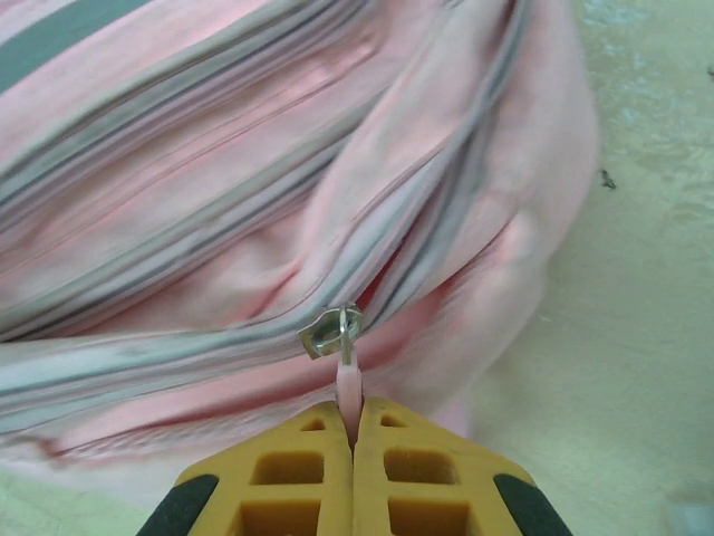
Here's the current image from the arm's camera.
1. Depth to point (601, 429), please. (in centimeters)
17.3 centimeters.
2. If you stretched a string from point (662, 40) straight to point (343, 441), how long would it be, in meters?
Roughly 0.251 meters in a straight line.
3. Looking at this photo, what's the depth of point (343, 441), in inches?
Looks like 2.9 inches.
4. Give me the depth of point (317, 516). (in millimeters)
It's 57 millimeters away.
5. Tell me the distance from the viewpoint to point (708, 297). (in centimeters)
Roughly 17.6 centimeters.
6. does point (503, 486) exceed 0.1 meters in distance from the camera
No
